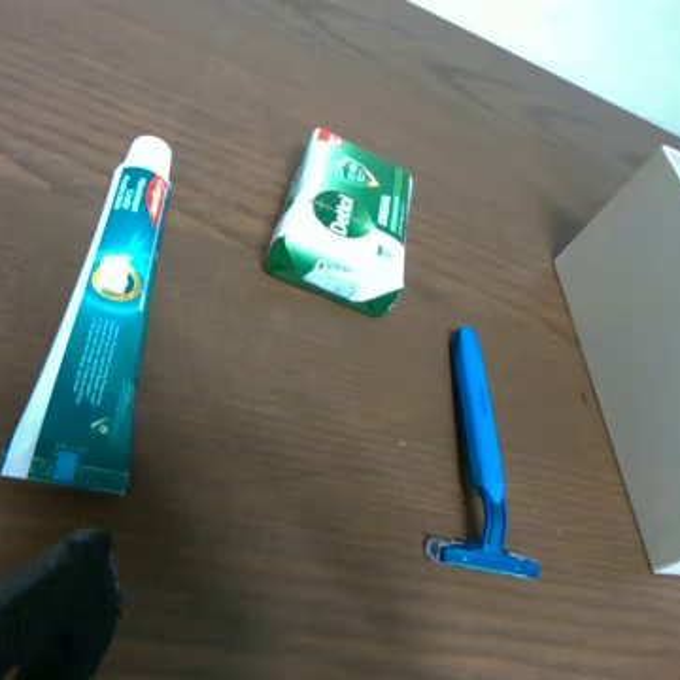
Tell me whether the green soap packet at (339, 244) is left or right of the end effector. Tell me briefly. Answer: That's left.
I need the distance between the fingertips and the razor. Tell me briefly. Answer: 5.2 inches from the fingertips.
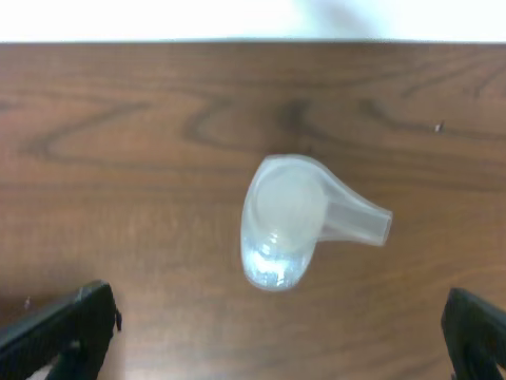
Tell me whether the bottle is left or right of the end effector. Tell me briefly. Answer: That's right.
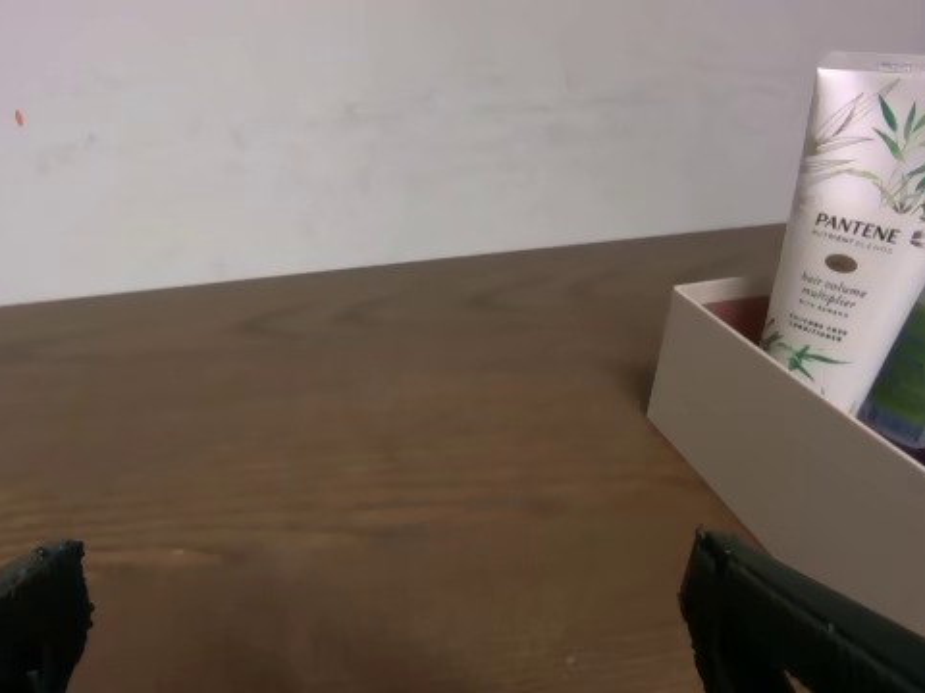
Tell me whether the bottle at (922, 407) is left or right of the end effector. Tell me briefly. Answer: That's right.
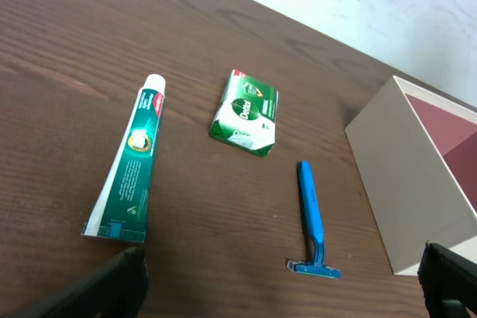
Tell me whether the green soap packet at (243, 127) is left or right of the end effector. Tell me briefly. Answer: That's left.
